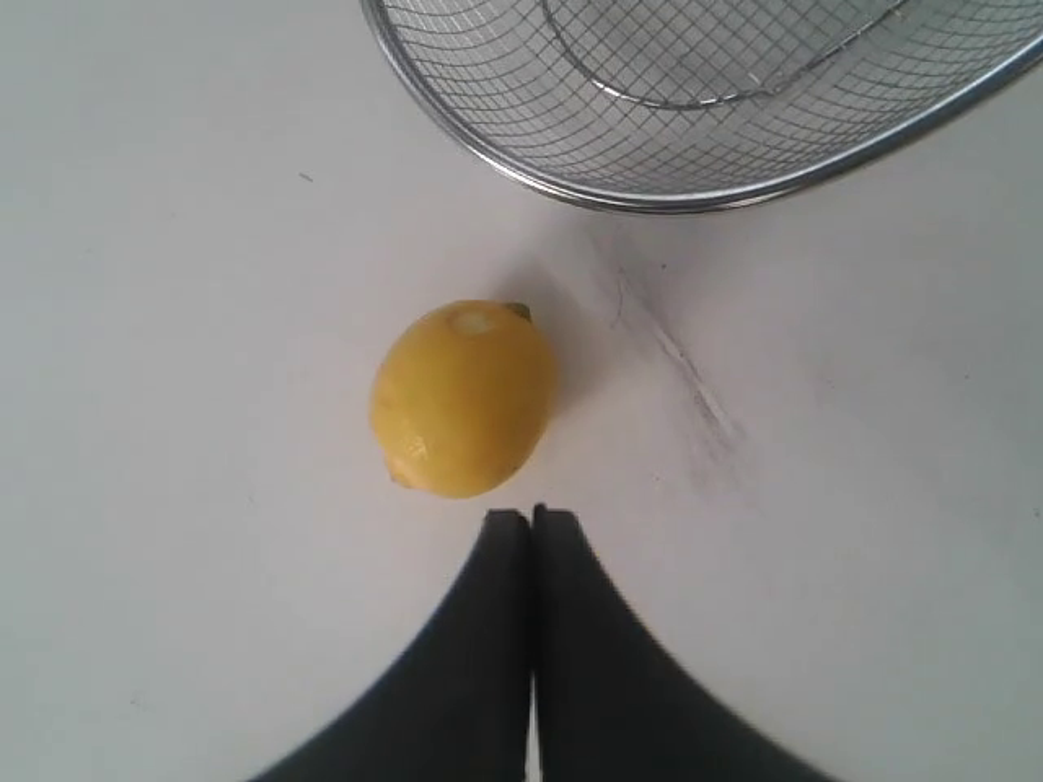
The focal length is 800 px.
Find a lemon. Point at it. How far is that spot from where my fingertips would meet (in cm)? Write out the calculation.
Where the fingertips would meet: pixel (530, 568), depth ≈ 12.0 cm
Lemon: pixel (463, 399), depth ≈ 23.6 cm
Forward = object depth - fingertip depth = 23.6 - 12.0 = 11.6 cm
Right of the fingertips ≈ -1.8 cm
Down from the fingertips ≈ -1.9 cm
Distance = sqrt(forward^2 + right^2 + down^2) = sqrt(11.6^2 + (-1.8)^2 + (-1.9)^2) = 11.9 cm
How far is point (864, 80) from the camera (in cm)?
27.2
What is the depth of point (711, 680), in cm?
26.7
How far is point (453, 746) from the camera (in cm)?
6.3
